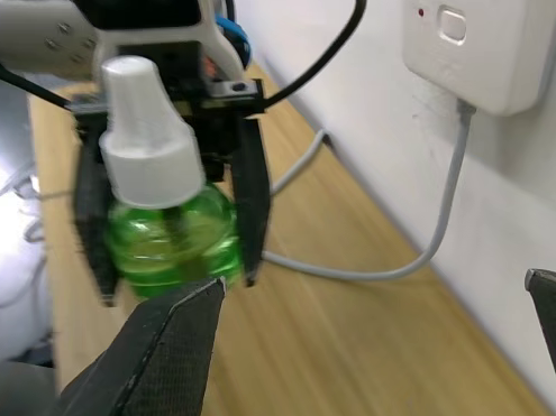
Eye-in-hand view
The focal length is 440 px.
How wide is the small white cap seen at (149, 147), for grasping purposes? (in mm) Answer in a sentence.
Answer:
The small white cap seen at (149, 147) is approximately 25mm in width.
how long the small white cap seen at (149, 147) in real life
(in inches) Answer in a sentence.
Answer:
Lengthwise, the small white cap seen at (149, 147) comes in at around 1.8in.
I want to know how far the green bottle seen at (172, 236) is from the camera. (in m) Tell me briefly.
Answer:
The green bottle seen at (172, 236) sits 0.144m from the camera.
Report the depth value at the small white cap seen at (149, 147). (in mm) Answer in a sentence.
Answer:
Seen from the camera, the small white cap seen at (149, 147) lies at a depth of 127mm.
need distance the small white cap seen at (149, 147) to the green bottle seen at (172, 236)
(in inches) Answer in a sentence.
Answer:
Between the small white cap seen at (149, 147) and the green bottle seen at (172, 236), the distance is 1.2in.
